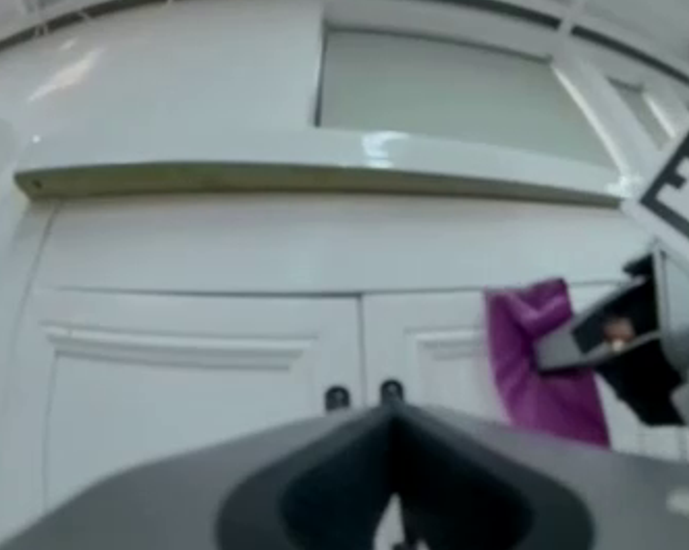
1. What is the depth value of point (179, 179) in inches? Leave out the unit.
9.9
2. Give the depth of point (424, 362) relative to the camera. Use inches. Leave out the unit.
8.6
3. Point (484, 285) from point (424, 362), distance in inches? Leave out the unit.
3.3
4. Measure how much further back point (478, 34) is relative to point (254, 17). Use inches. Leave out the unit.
9.3
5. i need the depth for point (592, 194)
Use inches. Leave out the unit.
10.7
